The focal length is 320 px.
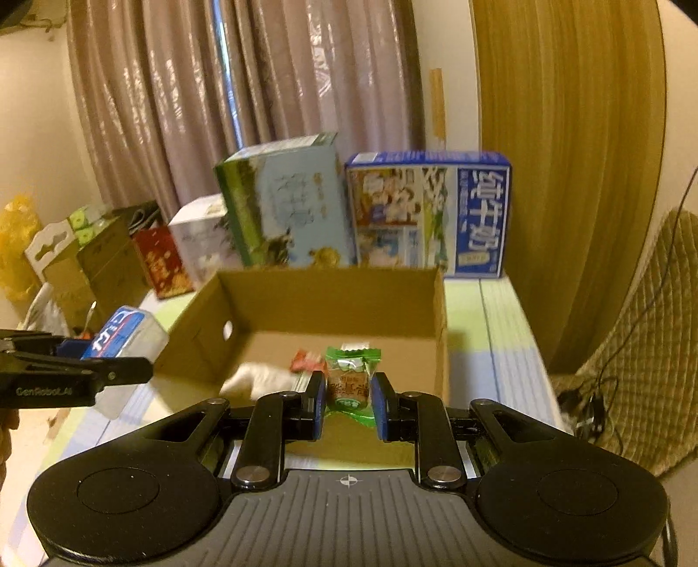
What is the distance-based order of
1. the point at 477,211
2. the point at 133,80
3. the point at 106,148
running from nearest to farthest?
the point at 477,211 → the point at 133,80 → the point at 106,148

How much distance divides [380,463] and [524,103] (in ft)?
2.07

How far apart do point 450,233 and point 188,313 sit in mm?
439

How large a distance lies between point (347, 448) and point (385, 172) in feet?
1.35

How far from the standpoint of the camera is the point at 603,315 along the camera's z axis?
728 millimetres

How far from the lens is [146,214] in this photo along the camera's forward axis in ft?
4.44

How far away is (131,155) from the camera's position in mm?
1365

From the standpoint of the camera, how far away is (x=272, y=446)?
67mm

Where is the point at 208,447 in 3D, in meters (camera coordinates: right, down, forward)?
(-0.033, 0.035, 0.067)

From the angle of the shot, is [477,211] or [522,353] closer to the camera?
[522,353]

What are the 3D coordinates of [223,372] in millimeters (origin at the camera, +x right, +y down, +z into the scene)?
(-196, 111, 479)

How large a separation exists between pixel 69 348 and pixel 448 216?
1.798 feet

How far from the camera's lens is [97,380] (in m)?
0.14

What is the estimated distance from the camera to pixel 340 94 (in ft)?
3.77

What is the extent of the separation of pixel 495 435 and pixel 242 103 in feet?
4.90

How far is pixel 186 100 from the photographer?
1183 millimetres

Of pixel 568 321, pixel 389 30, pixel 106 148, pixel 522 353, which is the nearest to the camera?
pixel 522 353

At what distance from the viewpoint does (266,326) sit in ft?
1.74

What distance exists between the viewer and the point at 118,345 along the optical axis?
0.19 m

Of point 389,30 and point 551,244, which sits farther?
point 389,30

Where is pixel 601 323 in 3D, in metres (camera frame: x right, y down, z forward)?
(0.742, 0.062, 0.745)

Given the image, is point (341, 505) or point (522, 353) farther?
point (522, 353)

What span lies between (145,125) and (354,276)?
1.52 m
